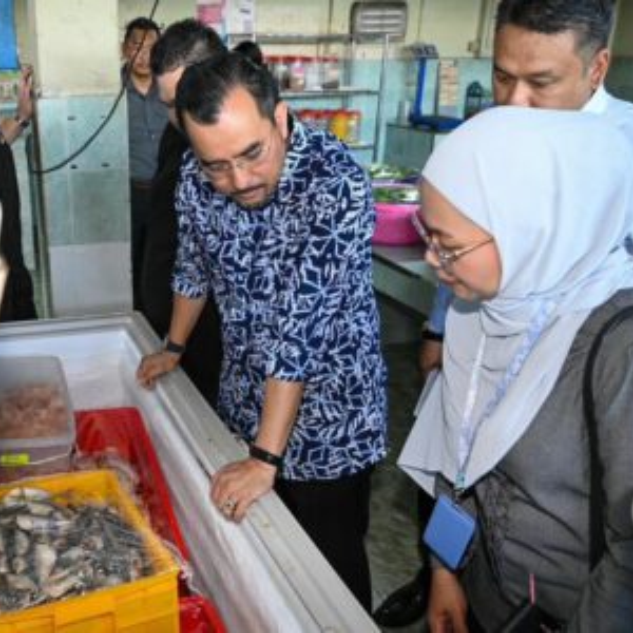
What's the depth of the id card on lanyard located at (446, 507) in this frame?
[A] 1.5m
[B] 2.5m
Answer:
A
What's the distance to the white lanyard located at (499, 391) from the camera position?
[A] 4.1m
[B] 2.4m
[C] 1.4m
[D] 0.8m
Answer:
C
The pile of fish is how far from the camera?
[A] 0.9m
[B] 1.6m
Answer:
B
